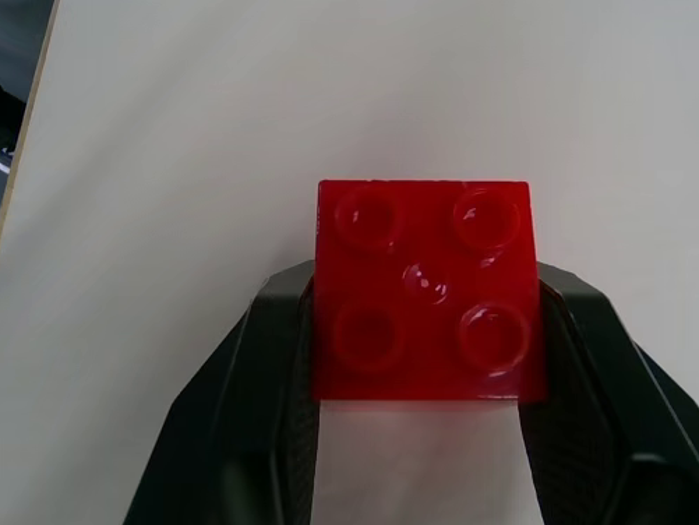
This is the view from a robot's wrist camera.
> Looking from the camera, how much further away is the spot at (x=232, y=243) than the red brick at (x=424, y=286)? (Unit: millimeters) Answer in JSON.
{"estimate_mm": 36}
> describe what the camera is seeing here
A glossy red block sits between two black gripper fingers above a plain white surface, with a bit of the surface's edge visible at the upper left.
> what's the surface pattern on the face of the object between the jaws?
It has five round marks, one near each corner and a smaller one in the middle.
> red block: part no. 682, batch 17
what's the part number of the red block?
Part no. 682
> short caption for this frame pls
Red block between black gripper jaws
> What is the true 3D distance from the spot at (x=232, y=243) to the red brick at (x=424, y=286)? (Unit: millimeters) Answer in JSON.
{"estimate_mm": 50}
